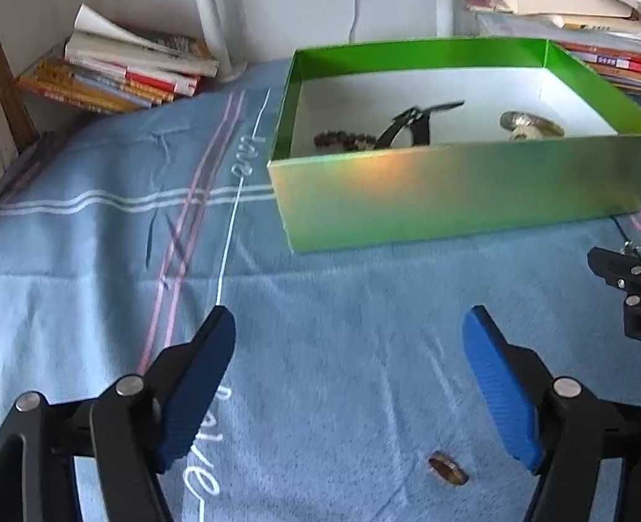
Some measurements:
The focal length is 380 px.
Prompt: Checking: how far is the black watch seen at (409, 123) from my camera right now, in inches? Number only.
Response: 8.4

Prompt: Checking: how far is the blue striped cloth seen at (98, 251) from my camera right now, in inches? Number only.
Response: 10.9

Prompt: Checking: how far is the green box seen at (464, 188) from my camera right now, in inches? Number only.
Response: 8.2

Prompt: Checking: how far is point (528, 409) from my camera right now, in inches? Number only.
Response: 2.7

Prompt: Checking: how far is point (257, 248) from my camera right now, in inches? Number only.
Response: 10.4

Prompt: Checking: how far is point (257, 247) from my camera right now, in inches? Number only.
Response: 10.4

